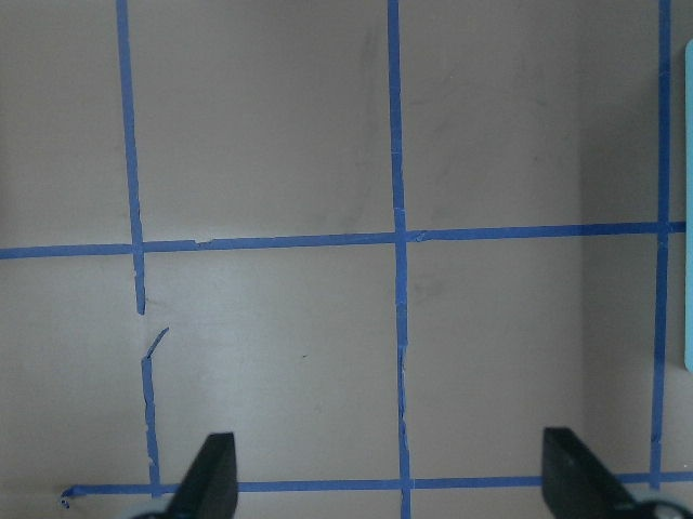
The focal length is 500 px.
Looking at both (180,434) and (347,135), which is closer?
(347,135)

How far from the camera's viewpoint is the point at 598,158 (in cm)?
45.2

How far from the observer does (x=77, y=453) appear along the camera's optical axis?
0.495m

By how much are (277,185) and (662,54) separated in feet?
1.189

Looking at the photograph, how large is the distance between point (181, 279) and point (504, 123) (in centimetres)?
33.1

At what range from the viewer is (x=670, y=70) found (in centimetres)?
44.2

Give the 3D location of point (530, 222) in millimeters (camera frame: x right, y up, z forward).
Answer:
(162, 31, 459)

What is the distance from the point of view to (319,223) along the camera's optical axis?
465 mm

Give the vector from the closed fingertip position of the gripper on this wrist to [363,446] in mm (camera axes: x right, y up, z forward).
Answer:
(-1, -125, 327)

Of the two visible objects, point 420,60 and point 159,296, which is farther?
point 159,296

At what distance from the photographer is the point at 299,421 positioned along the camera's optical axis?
485mm

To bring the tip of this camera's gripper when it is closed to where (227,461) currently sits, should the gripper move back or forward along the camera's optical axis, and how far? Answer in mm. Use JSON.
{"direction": "back", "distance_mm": 24}

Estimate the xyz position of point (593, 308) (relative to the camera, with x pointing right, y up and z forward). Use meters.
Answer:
(0.224, -0.049, 0.466)

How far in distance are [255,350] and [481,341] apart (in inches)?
8.48

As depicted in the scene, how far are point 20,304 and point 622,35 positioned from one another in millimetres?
611

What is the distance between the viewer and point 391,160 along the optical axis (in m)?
0.457

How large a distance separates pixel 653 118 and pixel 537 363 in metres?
0.246

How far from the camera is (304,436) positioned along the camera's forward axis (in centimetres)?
48.7

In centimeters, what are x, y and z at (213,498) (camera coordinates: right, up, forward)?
(-3.4, -5.9, 12.1)

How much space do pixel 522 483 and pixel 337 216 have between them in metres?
0.315

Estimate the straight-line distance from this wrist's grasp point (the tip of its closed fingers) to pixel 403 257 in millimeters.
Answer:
314

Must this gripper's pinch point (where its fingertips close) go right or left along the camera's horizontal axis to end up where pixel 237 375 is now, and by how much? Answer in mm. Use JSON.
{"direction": "left", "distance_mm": 122}

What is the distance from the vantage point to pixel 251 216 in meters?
0.466

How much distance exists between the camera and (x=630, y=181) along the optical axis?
0.453 meters

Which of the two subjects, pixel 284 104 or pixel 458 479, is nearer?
pixel 284 104
